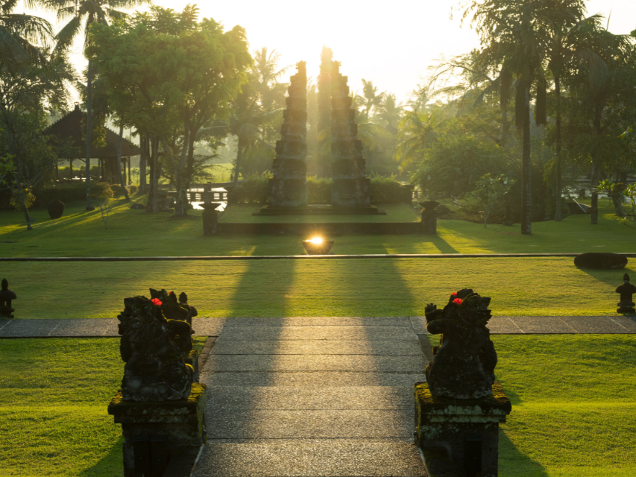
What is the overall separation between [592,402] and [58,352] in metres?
7.32

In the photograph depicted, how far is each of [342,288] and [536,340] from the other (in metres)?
5.18

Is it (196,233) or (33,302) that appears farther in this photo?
(196,233)

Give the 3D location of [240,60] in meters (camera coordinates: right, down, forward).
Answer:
(-4.37, -10.01, 33.13)

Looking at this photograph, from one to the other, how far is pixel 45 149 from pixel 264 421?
3449cm

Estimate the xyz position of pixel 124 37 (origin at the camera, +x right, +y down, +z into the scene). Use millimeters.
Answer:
(-10298, -10672, 31107)

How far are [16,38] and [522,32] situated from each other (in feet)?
71.8

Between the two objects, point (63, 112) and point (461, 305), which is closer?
point (461, 305)

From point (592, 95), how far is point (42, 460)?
28.7 meters

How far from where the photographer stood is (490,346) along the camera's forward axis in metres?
5.22

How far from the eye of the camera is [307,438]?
538cm

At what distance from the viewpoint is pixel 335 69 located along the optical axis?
33.7 meters

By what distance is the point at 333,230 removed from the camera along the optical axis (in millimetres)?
25772

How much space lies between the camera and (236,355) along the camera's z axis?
8.49 meters

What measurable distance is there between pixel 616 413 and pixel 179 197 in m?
28.1

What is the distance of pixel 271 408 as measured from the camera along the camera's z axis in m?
6.26

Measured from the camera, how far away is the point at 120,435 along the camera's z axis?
19.0ft

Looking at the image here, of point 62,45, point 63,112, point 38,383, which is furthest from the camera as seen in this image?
point 63,112

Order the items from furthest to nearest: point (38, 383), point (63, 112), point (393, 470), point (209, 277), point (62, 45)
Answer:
point (63, 112)
point (62, 45)
point (209, 277)
point (38, 383)
point (393, 470)

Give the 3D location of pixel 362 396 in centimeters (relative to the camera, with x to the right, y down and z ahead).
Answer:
(50, 176, 661)

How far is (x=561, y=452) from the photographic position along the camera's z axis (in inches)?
212

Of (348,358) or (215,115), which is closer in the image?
(348,358)

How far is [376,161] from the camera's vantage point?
69.5m
